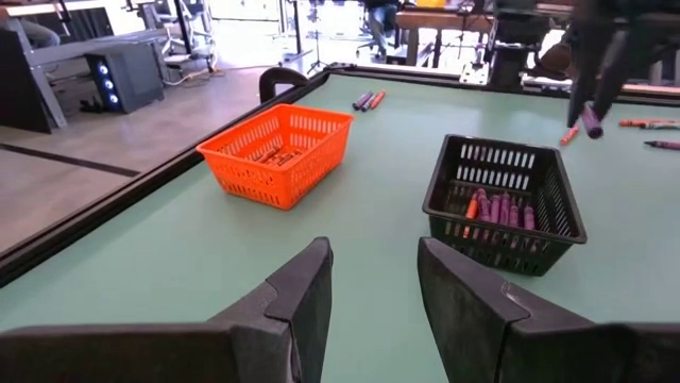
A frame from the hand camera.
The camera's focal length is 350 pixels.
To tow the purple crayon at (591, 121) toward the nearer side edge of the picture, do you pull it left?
no
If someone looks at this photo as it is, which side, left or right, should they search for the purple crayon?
right
